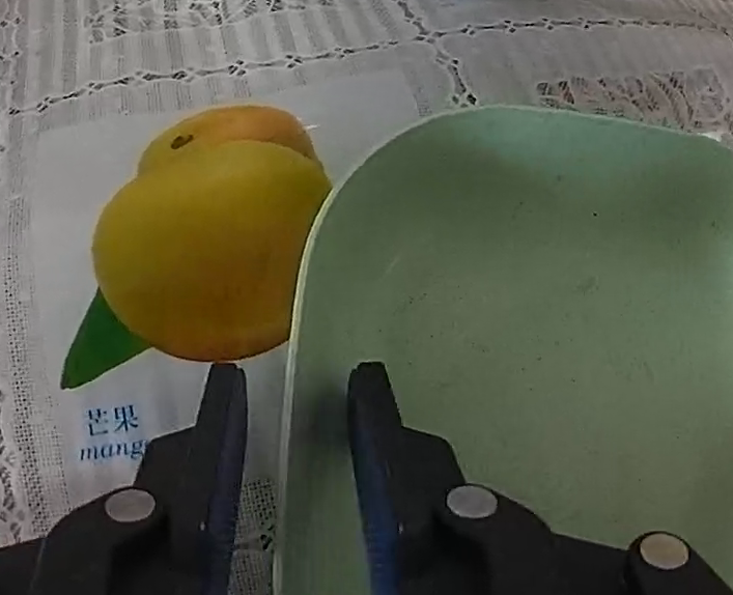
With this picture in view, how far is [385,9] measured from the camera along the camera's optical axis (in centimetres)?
18.0

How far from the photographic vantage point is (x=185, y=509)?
79 mm

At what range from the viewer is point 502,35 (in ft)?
0.588

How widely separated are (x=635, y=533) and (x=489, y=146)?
0.308 feet

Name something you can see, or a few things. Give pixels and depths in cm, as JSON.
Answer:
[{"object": "square pale-green plate", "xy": [593, 333], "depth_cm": 14.5}]

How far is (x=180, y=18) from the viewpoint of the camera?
0.555 feet

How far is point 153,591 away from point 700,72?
0.709 ft

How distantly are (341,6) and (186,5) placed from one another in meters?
0.048

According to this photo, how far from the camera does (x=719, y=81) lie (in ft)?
0.620

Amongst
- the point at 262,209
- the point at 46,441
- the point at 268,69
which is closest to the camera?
the point at 46,441

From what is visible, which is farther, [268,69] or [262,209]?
[268,69]

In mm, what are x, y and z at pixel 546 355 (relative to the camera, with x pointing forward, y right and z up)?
(142, 41, -14)

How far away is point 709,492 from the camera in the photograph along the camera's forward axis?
135 mm

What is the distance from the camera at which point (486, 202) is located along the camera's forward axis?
0.467 ft

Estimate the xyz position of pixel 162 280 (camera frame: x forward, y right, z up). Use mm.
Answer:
(133, -44, 3)

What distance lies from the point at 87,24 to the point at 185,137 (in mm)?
60

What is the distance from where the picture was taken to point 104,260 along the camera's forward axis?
0.130m

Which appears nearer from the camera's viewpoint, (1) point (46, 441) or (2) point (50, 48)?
(1) point (46, 441)
